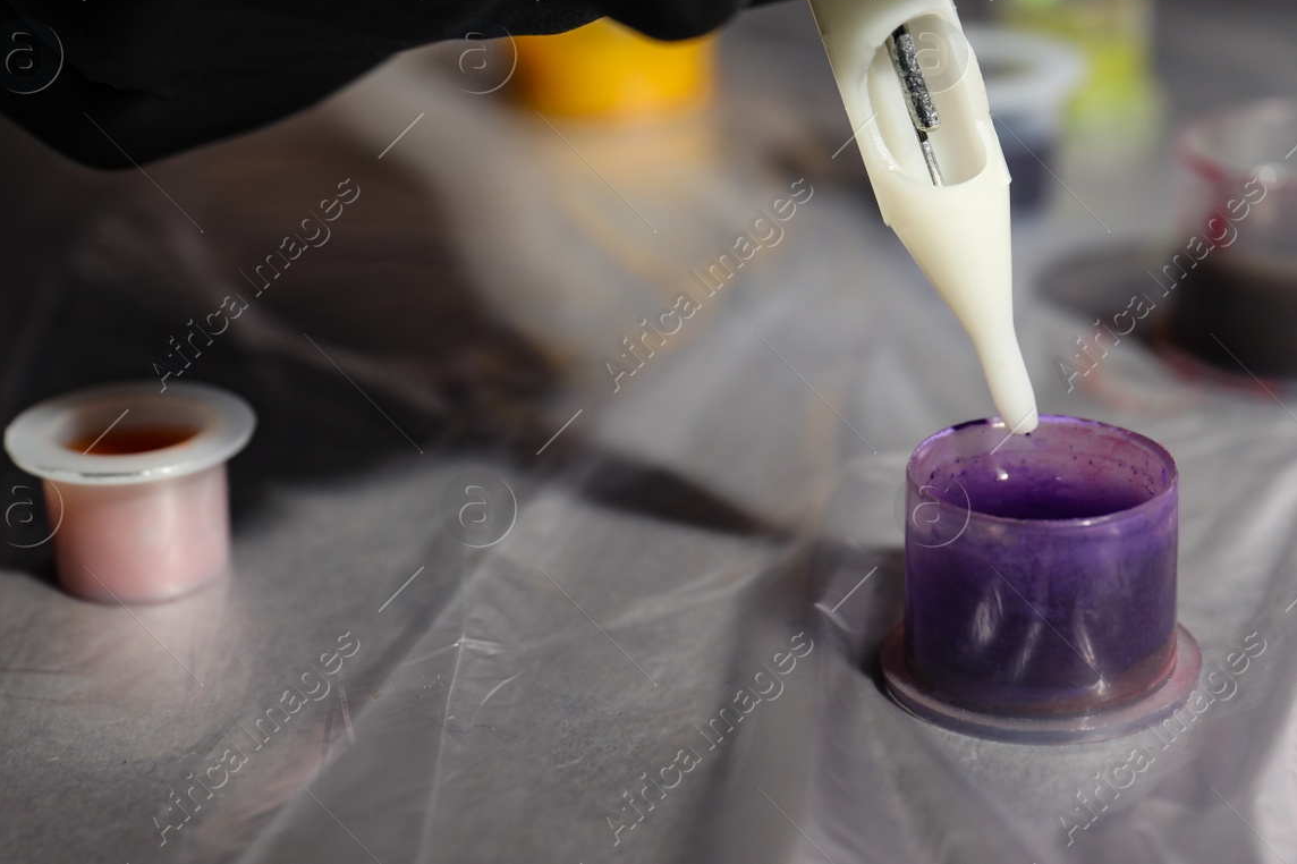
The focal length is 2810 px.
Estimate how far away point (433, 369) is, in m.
0.198
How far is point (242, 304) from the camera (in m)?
0.206
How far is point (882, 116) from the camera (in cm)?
15.7
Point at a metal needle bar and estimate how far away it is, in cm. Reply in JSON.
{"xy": [916, 95], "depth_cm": 15.6}
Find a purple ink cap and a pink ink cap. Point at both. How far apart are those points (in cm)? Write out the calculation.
Purple ink cap: pixel (1040, 583), depth ≈ 15.3 cm
Pink ink cap: pixel (134, 483), depth ≈ 16.7 cm
Gap in the image plane ≈ 5.2 cm
Depth gap = 16.7 - 15.3 = 1.4 cm
Distance = sqrt(gap in the image plane^2 + depth gap^2) = sqrt(5.2^2 + 1.4^2) = 5.4 cm
